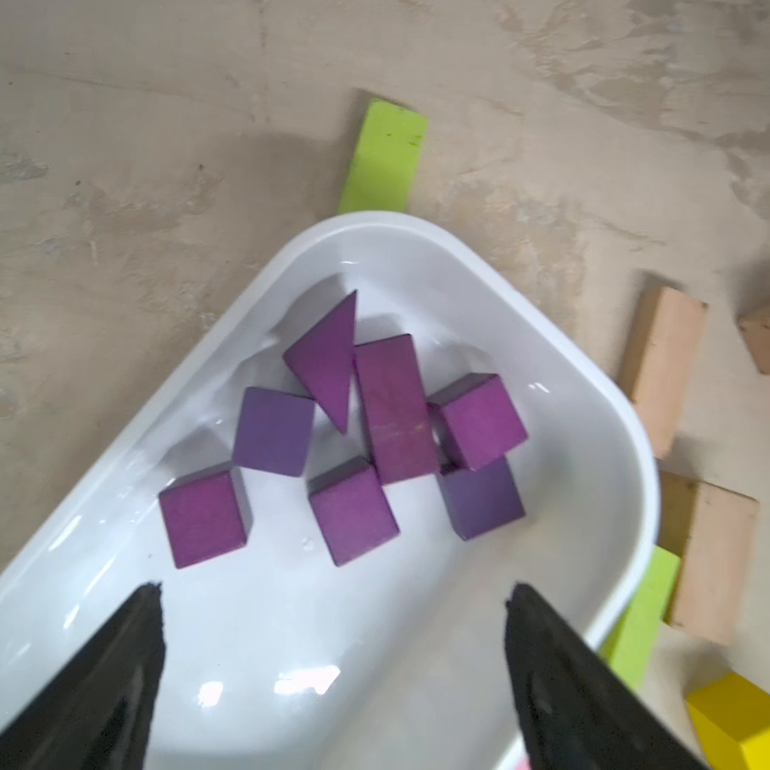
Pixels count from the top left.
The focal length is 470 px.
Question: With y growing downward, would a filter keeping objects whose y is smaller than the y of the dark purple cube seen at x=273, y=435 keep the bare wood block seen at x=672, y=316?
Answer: Yes.

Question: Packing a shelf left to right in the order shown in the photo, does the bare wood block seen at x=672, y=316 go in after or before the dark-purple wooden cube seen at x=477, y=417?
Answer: After.

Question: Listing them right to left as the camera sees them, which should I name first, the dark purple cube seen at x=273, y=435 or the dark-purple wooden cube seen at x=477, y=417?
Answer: The dark-purple wooden cube.

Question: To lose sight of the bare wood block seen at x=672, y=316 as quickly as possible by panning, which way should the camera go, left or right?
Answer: Left.

